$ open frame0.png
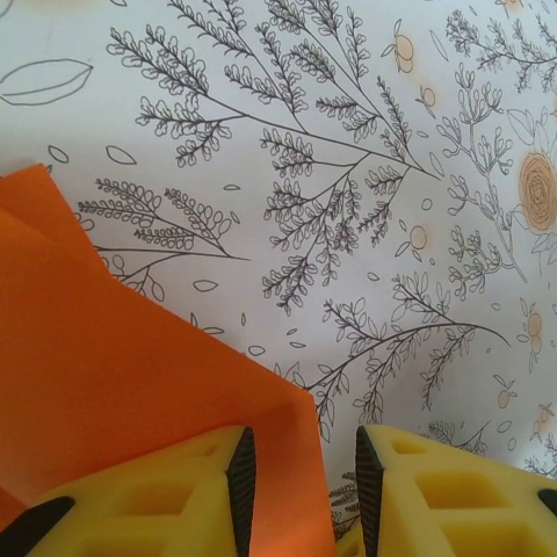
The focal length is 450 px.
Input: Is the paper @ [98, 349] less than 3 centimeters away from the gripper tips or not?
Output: No
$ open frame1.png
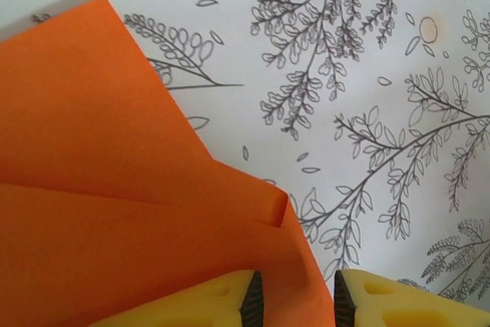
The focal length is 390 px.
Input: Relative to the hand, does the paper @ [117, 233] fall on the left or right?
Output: It's left for the paper @ [117, 233].
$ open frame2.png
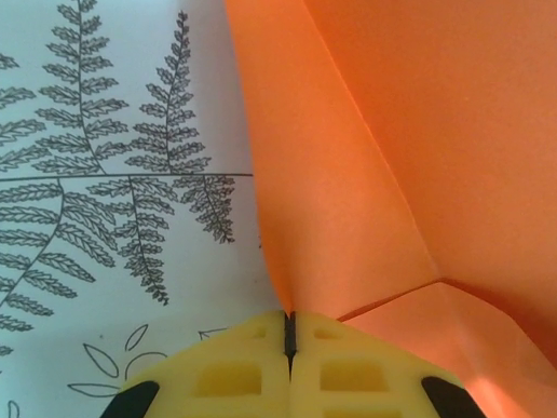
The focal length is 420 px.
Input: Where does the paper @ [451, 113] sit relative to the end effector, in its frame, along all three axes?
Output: Travel 3.7 centimeters to the right, 4.3 centimeters up and 2.5 centimeters forward.
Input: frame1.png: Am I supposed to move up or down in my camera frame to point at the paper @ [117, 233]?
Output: Direction: up.
